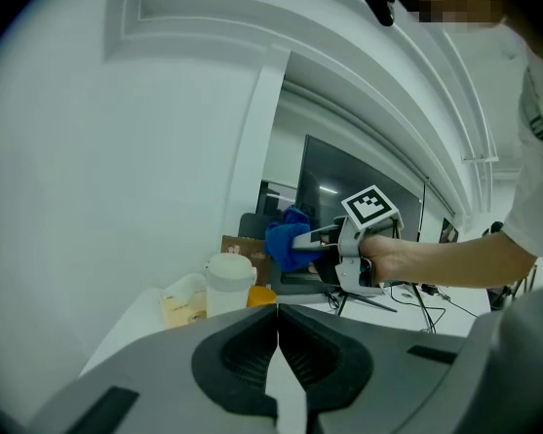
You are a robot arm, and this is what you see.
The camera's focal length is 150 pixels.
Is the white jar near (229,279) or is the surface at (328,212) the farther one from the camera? The surface at (328,212)
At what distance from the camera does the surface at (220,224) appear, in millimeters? 463 mm
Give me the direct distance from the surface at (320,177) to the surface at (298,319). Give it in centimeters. 33.3 cm
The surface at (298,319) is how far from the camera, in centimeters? 7.9 cm
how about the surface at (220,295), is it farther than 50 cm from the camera No
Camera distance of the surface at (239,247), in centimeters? 37.5 cm
